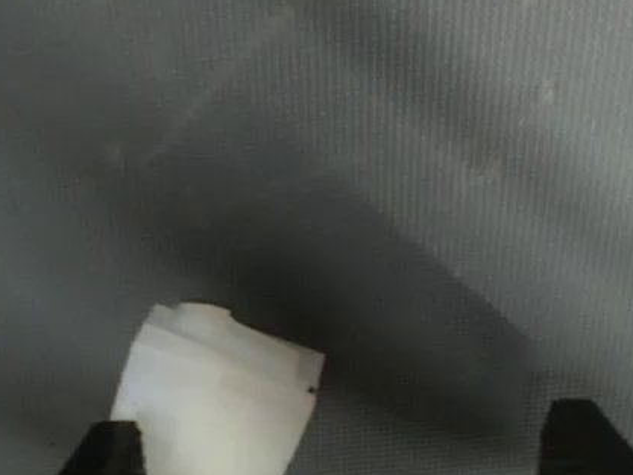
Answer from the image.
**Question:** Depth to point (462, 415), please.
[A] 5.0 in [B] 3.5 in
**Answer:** A

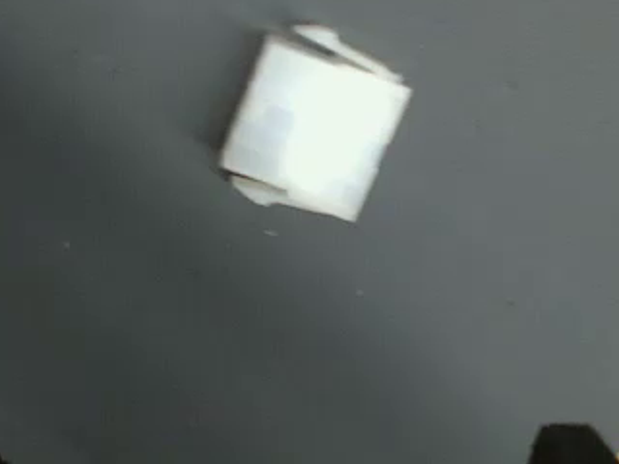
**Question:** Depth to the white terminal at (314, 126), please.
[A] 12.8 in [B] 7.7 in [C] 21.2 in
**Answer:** B

